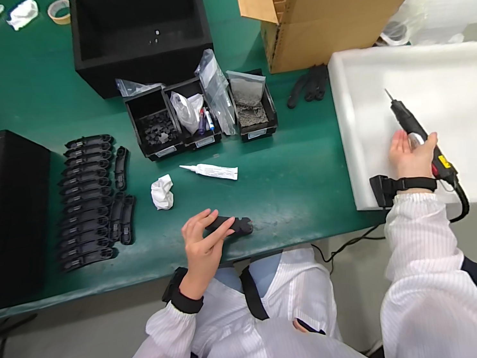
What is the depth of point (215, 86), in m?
0.524
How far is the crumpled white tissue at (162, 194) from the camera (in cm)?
51.3
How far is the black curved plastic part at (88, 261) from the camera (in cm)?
49.0
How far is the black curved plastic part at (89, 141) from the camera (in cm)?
57.9
